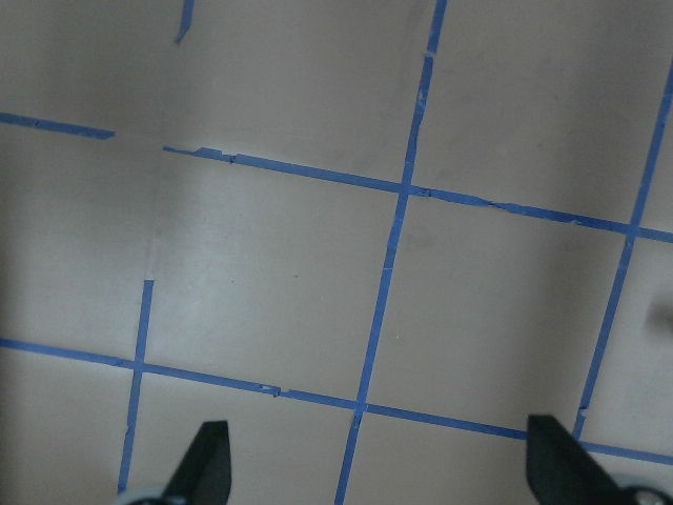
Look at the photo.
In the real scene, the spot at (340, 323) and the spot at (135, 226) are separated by 23.9 centimetres, point to point.
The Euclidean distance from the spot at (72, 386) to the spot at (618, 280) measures 60.0 centimetres.
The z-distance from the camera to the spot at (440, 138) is 49.2 centimetres.
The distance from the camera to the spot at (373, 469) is 54.5 centimetres.
